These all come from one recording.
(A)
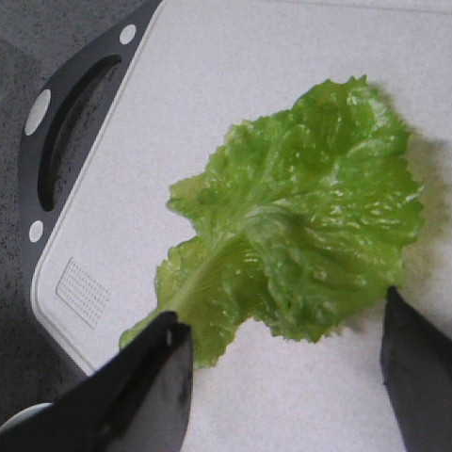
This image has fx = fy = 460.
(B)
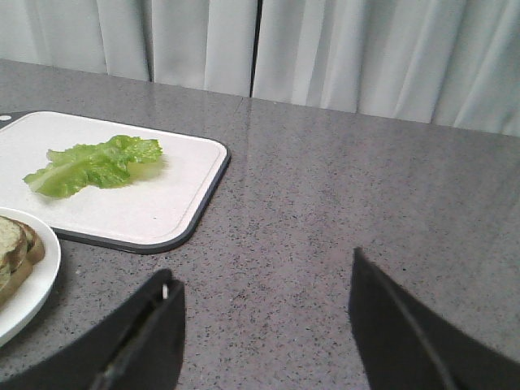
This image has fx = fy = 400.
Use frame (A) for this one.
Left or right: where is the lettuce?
right
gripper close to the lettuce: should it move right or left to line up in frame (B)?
left
